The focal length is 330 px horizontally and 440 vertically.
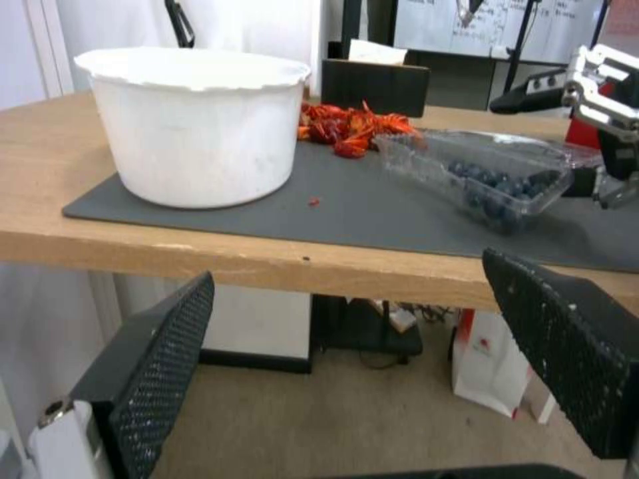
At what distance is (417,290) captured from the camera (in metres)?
0.26

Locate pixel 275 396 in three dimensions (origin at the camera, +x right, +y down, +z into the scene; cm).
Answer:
(-15.1, 40.4, 111.6)

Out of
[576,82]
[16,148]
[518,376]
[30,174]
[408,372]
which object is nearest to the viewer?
[576,82]

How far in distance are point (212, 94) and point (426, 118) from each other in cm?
59.6

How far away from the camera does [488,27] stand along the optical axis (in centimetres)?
232.8

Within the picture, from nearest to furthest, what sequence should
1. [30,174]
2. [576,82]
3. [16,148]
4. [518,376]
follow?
[576,82]
[30,174]
[16,148]
[518,376]

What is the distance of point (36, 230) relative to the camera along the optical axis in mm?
265

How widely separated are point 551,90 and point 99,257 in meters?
0.39

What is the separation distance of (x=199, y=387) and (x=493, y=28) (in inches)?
101.87

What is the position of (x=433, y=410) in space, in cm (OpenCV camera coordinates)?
(39.7, 44.0, 111.1)

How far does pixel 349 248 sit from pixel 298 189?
0.11 metres

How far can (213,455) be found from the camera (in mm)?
957

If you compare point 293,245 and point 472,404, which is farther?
point 472,404

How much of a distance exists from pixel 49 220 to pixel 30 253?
0.03 m

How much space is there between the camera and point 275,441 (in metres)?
1.00

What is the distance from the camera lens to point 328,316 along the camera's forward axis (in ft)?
4.27

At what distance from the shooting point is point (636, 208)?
15.14 inches

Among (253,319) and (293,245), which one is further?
(253,319)

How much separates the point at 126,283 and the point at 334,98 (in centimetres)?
85.2

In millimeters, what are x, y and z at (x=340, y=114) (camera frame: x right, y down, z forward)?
(36, -160, 543)

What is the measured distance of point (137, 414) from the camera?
70 millimetres

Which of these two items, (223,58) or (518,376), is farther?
(518,376)

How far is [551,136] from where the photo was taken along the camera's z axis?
0.65 m
